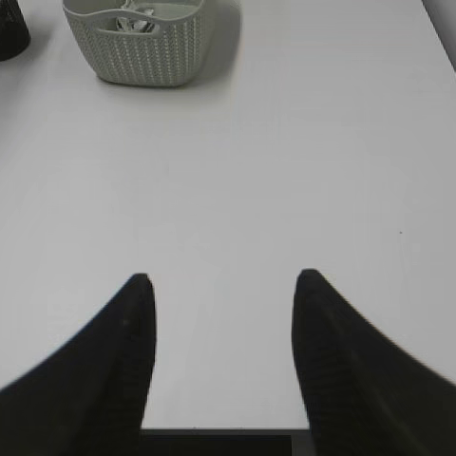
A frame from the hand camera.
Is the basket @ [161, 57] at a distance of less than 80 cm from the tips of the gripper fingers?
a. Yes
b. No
a. Yes
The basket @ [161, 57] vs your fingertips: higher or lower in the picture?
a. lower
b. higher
b. higher
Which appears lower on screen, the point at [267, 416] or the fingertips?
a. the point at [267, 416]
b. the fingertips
a. the point at [267, 416]
